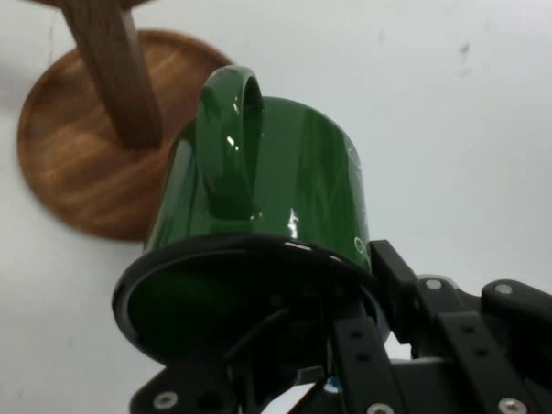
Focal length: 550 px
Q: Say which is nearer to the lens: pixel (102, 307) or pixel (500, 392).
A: Pixel (500, 392).
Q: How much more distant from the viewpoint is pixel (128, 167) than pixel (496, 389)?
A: 9.3 inches.
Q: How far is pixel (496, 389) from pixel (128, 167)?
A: 10.8 inches.
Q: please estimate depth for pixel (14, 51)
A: 14.1 inches.
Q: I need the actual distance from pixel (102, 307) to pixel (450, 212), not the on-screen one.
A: 8.7 inches.
